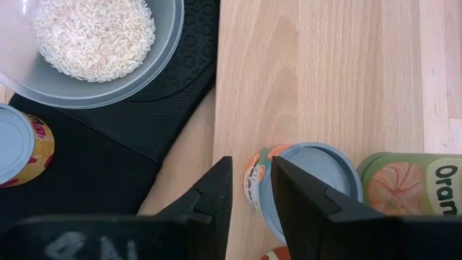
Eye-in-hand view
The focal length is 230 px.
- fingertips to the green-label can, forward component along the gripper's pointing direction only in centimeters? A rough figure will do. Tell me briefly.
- 4 centimeters.
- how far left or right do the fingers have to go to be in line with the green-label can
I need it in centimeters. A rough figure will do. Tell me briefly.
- About 11 centimeters right.
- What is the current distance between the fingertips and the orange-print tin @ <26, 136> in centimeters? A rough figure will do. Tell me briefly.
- About 18 centimeters from the orange-print tin @ <26, 136>.
